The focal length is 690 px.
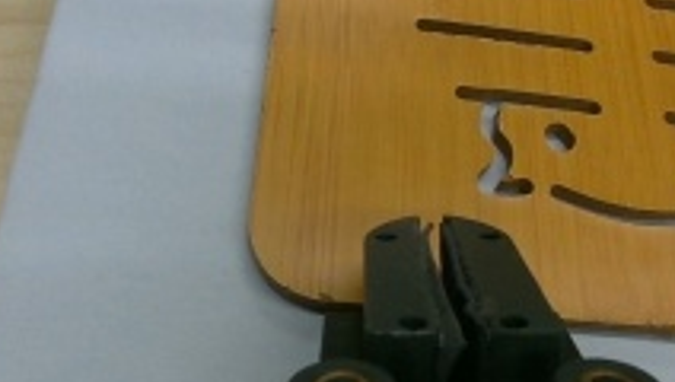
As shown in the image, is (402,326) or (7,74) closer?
(402,326)

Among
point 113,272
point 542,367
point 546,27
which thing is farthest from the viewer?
point 546,27

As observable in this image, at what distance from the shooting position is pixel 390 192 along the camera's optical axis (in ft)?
0.39

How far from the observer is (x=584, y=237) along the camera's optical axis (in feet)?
0.39

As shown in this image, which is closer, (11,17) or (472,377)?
(472,377)

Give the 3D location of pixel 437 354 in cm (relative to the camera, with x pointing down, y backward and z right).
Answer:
(1.7, -7.1, 1.1)

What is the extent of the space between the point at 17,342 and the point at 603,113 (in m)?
0.11

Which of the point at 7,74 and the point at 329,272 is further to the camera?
the point at 7,74

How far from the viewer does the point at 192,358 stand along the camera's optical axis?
105 millimetres

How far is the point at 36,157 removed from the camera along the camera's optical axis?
0.12m

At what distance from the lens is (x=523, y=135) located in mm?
128

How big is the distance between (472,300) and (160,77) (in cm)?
7.8

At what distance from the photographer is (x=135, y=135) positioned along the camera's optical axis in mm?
124

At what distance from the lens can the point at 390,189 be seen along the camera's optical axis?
0.394 feet

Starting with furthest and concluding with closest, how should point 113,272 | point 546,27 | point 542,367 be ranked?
point 546,27 > point 113,272 > point 542,367

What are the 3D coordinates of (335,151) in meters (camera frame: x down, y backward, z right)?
(-0.007, -0.123, 0.000)

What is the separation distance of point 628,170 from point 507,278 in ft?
0.19

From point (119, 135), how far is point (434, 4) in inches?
2.62

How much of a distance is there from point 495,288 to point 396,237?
0.02 m

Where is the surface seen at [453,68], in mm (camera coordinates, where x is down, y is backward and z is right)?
(-24, -134, 23)

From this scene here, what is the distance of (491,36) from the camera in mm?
141

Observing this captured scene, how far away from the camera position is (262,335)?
109 millimetres
